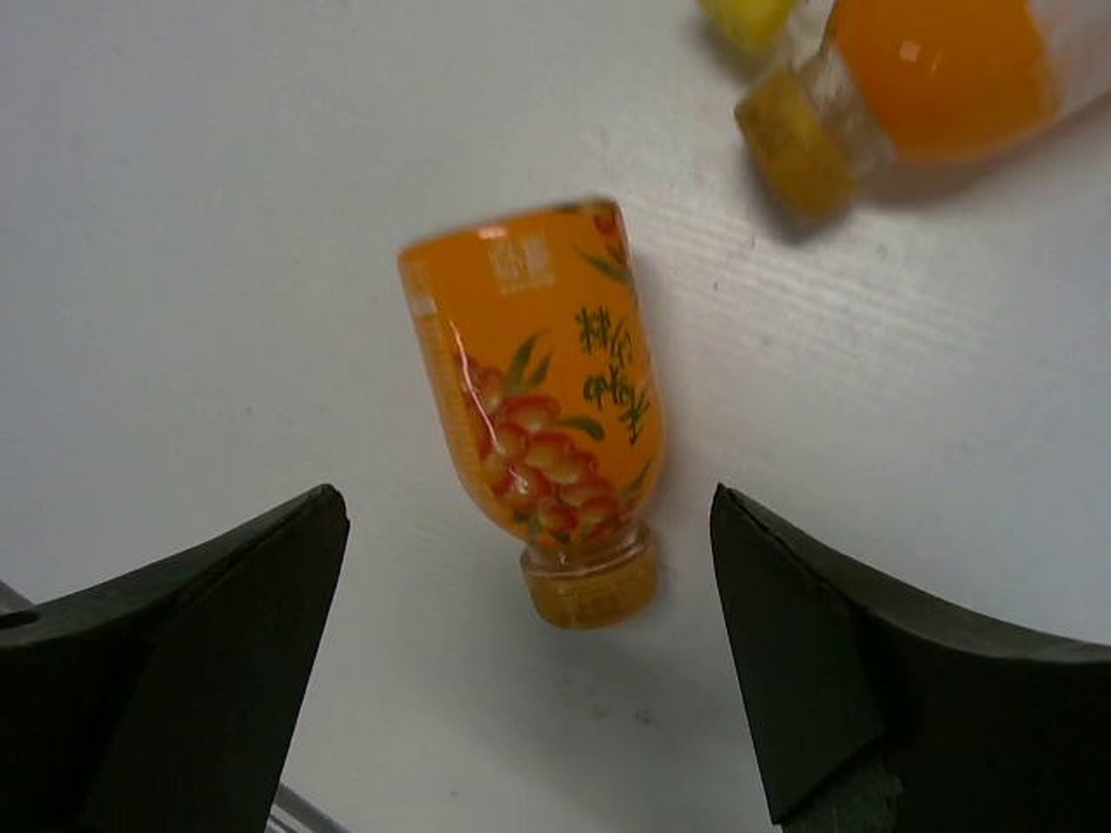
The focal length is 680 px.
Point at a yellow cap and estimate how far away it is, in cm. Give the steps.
Location: (801, 160)
Edge pixels: (756, 86), (833, 212)
Apparent size = √((833 − 756)² + (212 − 86)²) = 148 px
Physical size ≈ 3.9 cm
Distance from the camera = focal length × physical size / apparent size = 680 × 3.9 / 148 = 17.9 cm
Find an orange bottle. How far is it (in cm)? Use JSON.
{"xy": [523, 302], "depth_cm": 16.2}
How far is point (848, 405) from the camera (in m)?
0.207
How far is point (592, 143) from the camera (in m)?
0.225
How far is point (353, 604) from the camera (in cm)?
26.2
